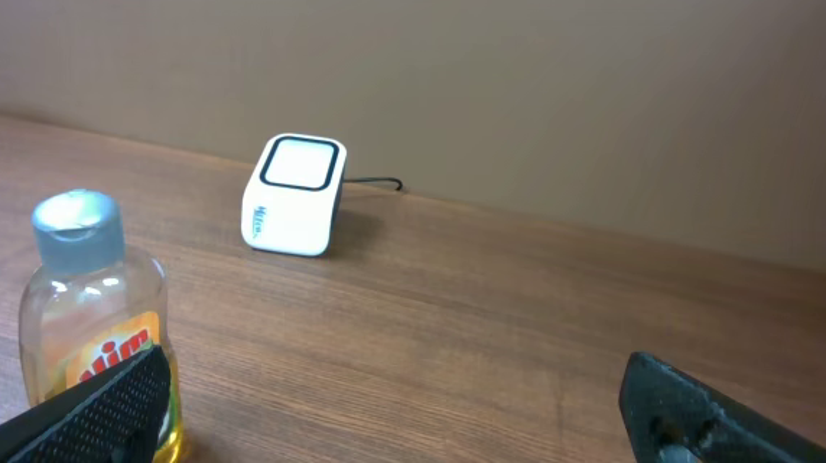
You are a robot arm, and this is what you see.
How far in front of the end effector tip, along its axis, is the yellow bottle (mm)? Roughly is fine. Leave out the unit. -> 89
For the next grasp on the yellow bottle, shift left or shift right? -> left
